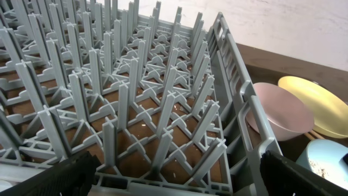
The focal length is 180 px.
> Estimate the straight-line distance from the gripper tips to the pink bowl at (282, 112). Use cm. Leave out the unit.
32.8
